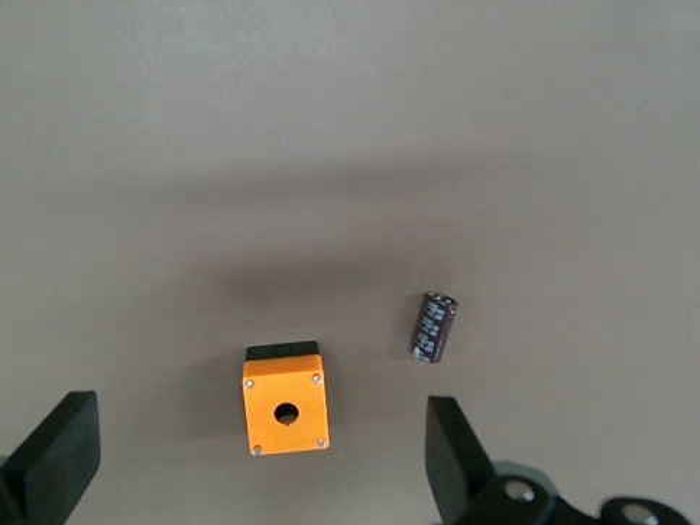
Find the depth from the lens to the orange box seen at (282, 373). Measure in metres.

0.50

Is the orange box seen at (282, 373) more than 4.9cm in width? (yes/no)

yes

